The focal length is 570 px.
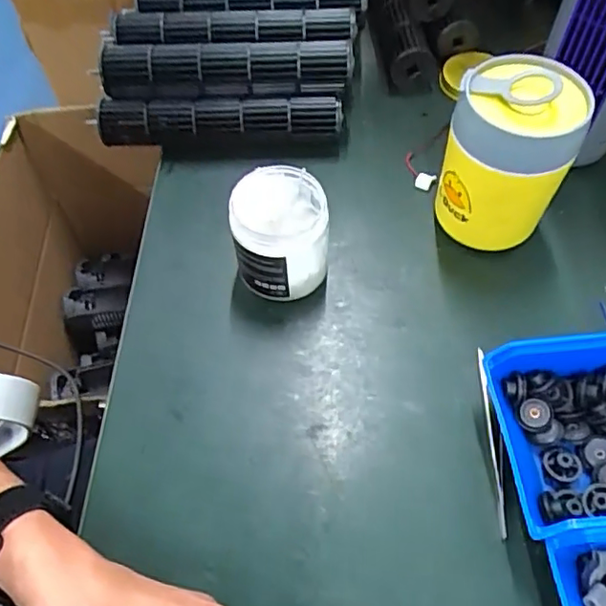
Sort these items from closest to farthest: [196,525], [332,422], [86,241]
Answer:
[196,525], [332,422], [86,241]

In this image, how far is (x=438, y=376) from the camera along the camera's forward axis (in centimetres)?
43.8

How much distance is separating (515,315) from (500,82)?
0.179 m

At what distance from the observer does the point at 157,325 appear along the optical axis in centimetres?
46.4

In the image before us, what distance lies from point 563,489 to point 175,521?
0.255 m

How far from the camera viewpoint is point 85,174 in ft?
3.604

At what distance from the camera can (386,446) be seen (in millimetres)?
404

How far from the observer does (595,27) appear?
0.452 metres

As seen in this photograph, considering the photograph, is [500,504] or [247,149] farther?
[247,149]

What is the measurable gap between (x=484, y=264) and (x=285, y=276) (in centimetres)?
18.1

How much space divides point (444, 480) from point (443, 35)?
488mm

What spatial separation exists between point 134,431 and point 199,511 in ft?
0.257

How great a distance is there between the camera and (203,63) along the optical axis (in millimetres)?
514

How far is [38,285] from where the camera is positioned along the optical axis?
101.0cm

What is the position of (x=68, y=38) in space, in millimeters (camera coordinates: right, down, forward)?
(-482, -543, 1170)

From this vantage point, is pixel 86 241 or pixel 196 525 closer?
pixel 196 525

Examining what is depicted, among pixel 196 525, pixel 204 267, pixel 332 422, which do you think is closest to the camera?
pixel 196 525

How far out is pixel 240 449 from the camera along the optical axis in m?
0.407

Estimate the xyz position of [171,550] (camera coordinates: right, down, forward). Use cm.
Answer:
(-8.4, 15.8, 36.3)

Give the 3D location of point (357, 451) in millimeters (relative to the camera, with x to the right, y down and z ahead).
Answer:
(39, 105, 401)

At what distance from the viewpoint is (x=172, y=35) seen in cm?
54.9

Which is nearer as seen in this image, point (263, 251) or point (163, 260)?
point (263, 251)

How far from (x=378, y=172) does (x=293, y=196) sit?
0.449ft
